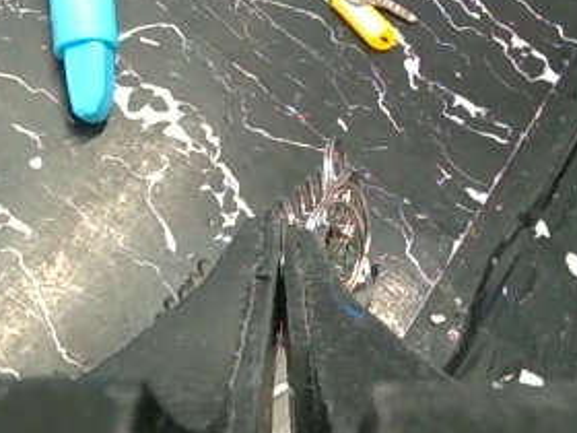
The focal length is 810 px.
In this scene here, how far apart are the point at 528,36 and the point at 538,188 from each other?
0.338 ft

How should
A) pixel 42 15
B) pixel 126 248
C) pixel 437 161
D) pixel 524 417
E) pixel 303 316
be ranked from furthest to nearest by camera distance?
pixel 437 161, pixel 42 15, pixel 126 248, pixel 303 316, pixel 524 417

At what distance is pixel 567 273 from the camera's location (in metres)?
0.461

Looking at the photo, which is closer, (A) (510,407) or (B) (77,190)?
(A) (510,407)

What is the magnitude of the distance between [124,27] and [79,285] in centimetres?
14.2

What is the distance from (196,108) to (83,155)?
65mm

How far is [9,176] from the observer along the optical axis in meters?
0.385

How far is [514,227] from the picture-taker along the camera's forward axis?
463mm

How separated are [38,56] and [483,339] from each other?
275 mm

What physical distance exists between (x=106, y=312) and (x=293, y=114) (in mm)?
146

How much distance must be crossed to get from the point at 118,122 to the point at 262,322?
327mm

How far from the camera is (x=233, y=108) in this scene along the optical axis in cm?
43.1

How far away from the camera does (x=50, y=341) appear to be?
368 mm

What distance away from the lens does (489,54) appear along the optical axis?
1.617ft

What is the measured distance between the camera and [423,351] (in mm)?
424

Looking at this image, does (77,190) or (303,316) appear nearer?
(303,316)

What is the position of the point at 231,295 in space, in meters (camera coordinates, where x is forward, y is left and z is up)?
(0.105, 0.007, -0.010)

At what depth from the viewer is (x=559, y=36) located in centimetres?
51.4

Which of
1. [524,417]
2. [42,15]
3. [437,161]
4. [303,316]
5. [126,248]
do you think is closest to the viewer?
[524,417]

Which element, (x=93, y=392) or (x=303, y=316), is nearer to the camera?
(x=93, y=392)

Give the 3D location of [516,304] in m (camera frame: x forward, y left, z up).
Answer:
(0.446, -0.124, -0.047)

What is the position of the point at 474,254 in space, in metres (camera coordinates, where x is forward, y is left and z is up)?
(0.449, -0.103, -0.020)

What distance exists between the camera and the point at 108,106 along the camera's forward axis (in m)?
0.394
